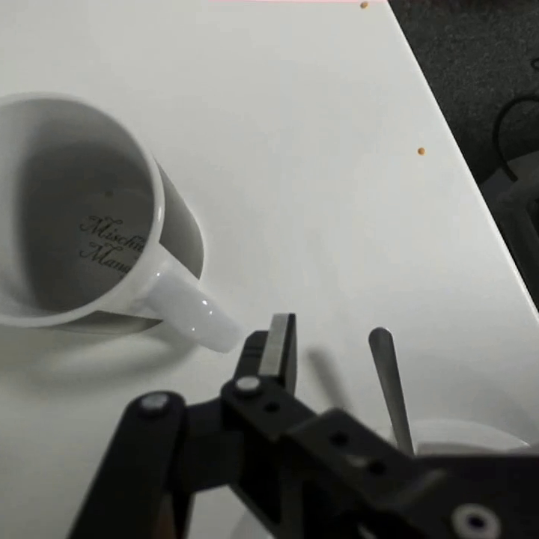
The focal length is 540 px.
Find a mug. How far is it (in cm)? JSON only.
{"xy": [55, 240], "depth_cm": 27.7}
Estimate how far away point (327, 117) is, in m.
0.319
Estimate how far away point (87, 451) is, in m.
0.275
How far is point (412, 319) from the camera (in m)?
0.302
